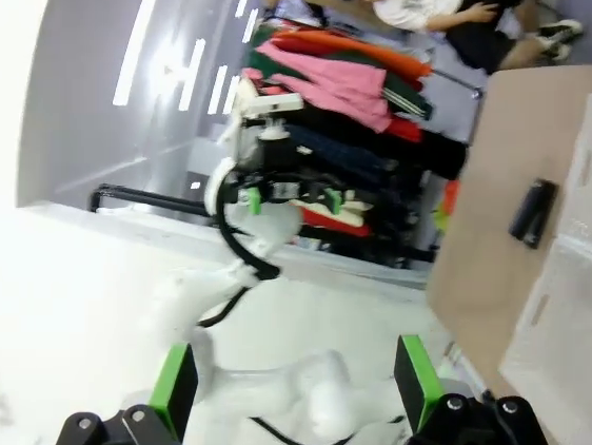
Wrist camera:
Check if the point at [441, 123] is closer to camera than the point at [206, 373]. Reply YES or NO. Answer: NO
how far the point at [441, 123] from the point at [210, 55]
Measure in metres. A rough figure will do. Answer: The estimated distance from the point at [210, 55] to the point at [441, 123] is 3.9 m.
which of the point at [169, 118] and the point at [398, 292] does the camera see from farther away Answer: Between the point at [169, 118] and the point at [398, 292], the object deeper in the scene is the point at [169, 118].
So how far away from us is the point at [174, 165] in this picture (metres)? A rough figure will do. Answer: The depth of the point at [174, 165] is 5.0 m.
What's the distance between the point at [398, 292] and the point at [174, 165] (metres)? A rough figure will do. Answer: The actual distance between the point at [398, 292] and the point at [174, 165] is close to 3.9 m.
